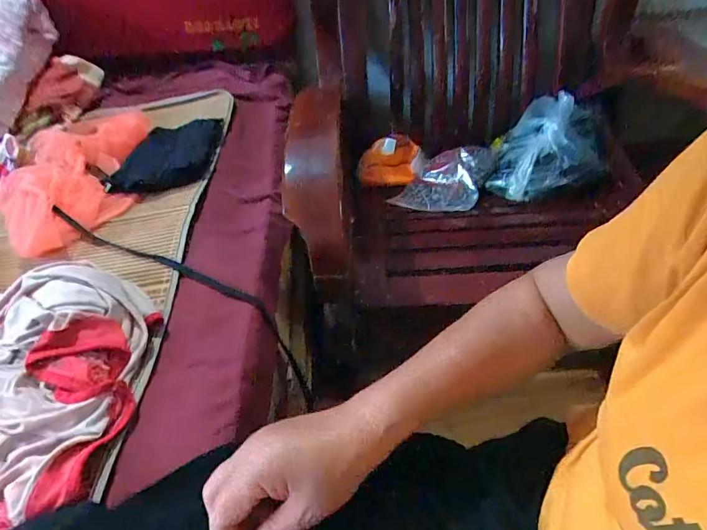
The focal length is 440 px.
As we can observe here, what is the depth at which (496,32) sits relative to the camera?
0.80 m

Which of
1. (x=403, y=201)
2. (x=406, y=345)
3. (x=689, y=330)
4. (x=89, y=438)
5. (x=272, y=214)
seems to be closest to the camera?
(x=689, y=330)

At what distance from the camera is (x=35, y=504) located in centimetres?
33.2

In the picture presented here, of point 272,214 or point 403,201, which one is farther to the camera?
point 403,201

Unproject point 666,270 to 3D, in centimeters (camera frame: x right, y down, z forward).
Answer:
(18.3, 0.3, 25.8)

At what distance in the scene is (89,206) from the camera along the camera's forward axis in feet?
2.14

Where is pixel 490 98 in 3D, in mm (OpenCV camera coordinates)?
(289, -350, 930)

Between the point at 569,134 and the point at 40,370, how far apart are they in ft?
2.85

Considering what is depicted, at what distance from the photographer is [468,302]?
0.66 metres

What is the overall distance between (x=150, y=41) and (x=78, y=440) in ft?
2.73

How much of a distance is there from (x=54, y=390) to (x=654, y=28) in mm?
1029

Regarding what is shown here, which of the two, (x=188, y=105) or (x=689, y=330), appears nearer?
(x=689, y=330)

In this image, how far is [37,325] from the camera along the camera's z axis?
42.7cm

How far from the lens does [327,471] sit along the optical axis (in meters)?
0.30

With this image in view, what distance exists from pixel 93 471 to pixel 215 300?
20.5 centimetres

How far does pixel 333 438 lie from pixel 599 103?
0.82 meters

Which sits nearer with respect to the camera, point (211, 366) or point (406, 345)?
point (211, 366)

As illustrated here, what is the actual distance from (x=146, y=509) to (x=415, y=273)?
1.541ft

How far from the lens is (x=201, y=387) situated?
45.6 cm

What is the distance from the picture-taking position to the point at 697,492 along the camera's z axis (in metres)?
0.20

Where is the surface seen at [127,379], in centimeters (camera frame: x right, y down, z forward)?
(-22.4, 11.3, 43.8)

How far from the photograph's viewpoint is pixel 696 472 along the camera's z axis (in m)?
0.20

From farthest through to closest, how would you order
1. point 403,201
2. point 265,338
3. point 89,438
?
point 403,201 → point 265,338 → point 89,438
